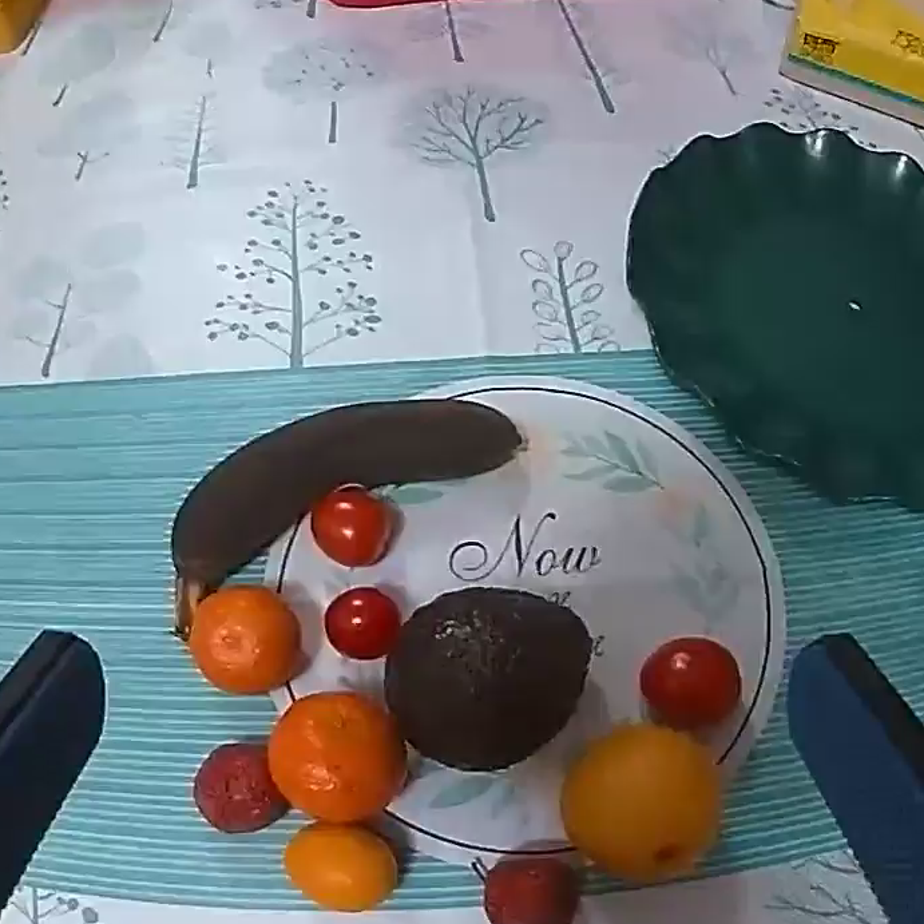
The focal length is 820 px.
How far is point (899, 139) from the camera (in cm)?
46.1
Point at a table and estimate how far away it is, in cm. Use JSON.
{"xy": [122, 173], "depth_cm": 44.9}
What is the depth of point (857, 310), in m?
0.373
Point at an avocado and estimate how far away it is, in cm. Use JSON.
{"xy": [486, 681], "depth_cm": 23.5}
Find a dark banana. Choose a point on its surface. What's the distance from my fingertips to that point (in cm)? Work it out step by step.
Where the fingertips would meet: pixel (435, 623), depth ≈ 13.1 cm
Dark banana: pixel (336, 474), depth ≈ 30.9 cm
Forward = object depth - fingertip depth = 30.9 - 13.1 = 17.8 cm
Right of the fingertips ≈ -3.8 cm
Down from the fingertips ≈ -1.0 cm
Distance = sqrt(forward^2 + right^2 + down^2) = sqrt(17.8^2 + (-3.8)^2 + (-1.0)^2) = 18.2 cm
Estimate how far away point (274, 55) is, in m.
0.512
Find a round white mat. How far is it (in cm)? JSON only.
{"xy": [657, 494], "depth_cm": 32.8}
